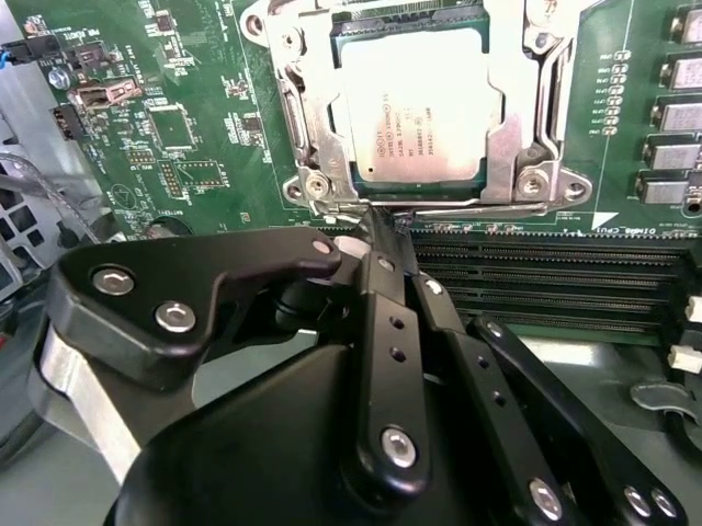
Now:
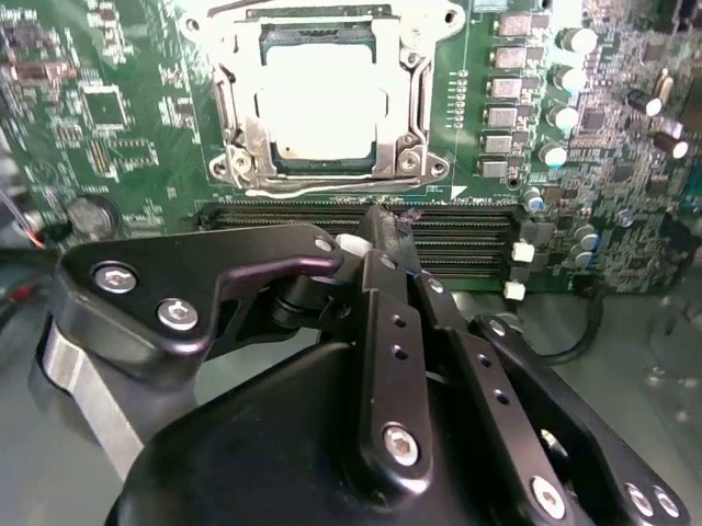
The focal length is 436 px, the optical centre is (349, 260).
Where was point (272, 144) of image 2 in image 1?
[352, 163]
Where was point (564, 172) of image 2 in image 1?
out of view
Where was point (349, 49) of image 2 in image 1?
[449, 36]
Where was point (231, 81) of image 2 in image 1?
[300, 90]
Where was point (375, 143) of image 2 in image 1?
[486, 159]
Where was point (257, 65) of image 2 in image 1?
[329, 68]
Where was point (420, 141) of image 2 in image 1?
[550, 155]
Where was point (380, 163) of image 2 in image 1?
[491, 185]
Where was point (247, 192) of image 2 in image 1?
[325, 217]
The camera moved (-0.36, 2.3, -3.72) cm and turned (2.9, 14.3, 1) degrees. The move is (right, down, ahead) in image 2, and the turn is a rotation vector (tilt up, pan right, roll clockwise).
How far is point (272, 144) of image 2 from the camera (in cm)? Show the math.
Match in image 1: (352, 163)
Lens distortion: small
Without the rotation = (352, 163) rotated by (-2.9, -14.3, -1) degrees = (240, 184)
Shift in y = 184 - 144 = 40 px
Pixels from centre = 184 - 260 = -76 px
Depth = (focal length * move down - pixels from centre * move ahead) / shift = (436 * 2.3 - (-76) * (-3.72)) / 40 = (1002.8 - 282.72) / 40 = 720.08 / 40 = 18.0 cm
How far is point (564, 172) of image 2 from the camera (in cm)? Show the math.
Match in image 1: out of view, so can't triangulate
Depth: about 17.9 cm
